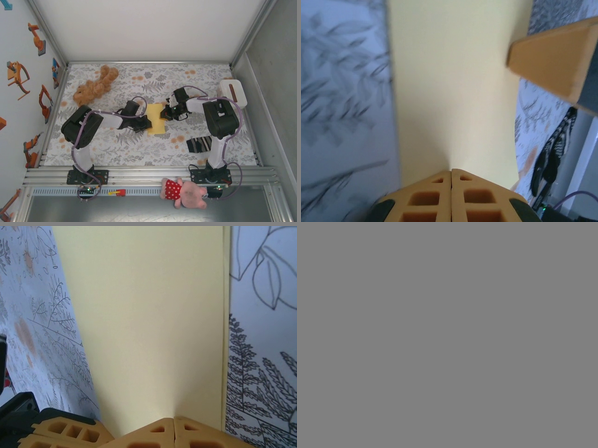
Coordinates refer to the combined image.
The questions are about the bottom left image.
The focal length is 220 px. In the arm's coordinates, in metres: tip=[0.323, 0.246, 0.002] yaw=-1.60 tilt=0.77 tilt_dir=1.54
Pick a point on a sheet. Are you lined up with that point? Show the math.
Sheet: pixel (147, 315)
Going straight down, the gripper lands at: (178, 427)
Offset right in the picture ≈ -0.016 m
Offset up in the picture ≈ 0.046 m
Picture right, in the arm's axes = (cos(yaw), sin(yaw)) = (cos(-1.60), sin(-1.60)) = (-0.029, -1.000)
Picture up, in the arm's axes = (-sin(yaw), cos(yaw)) = (1.000, -0.029)
Move = offset right × picture right + offset up × picture up = -0.016 × (-0.029, -1.000) + 0.046 × (1.000, -0.029) = (0.046, 0.015) m
New position = tip + move = (0.323, 0.246) + (0.046, 0.015) = (0.369, 0.261) m
Distance to move = √(0.046² + 0.015²) = 0.048 m
Lined up (within 0.02 m)? 0.048 ≥ 0.02, so no
